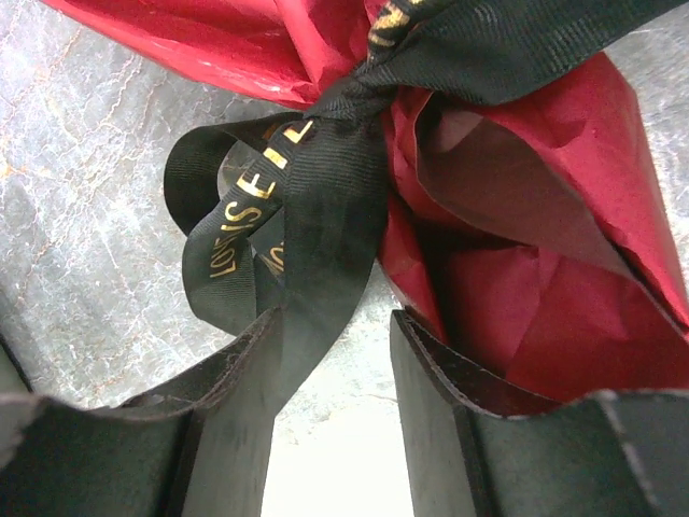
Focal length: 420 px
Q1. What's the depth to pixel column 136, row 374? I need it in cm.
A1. About 25.0 centimeters from the camera.

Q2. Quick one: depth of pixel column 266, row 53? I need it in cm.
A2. Somewhere near 10.9 centimeters.

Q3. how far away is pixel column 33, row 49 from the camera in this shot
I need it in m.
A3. It's about 0.206 meters away.

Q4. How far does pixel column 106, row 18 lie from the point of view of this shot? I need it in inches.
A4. 4.4 inches.

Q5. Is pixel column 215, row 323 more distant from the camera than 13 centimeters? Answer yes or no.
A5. Yes

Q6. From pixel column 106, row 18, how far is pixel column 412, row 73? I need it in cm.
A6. The distance is about 8.5 centimeters.

